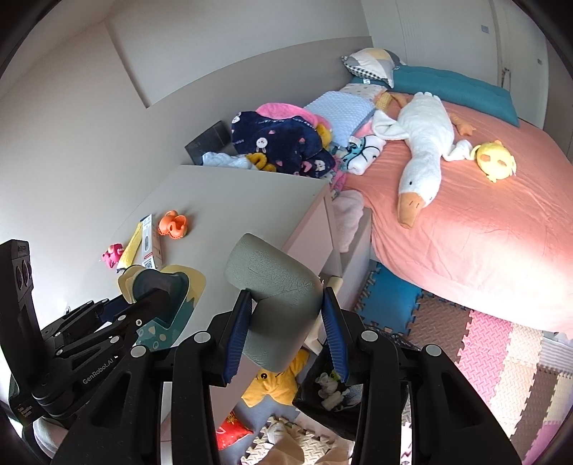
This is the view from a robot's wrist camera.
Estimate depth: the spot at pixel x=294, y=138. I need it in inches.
Estimated at 22 in.
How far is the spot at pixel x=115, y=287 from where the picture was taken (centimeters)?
Close to 35 cm.
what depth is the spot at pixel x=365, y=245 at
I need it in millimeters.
765 mm, roughly.
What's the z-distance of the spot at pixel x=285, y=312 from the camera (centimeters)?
Its depth is about 11 cm.
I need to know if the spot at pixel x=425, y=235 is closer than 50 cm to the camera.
No
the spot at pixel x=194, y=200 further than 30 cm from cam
Yes
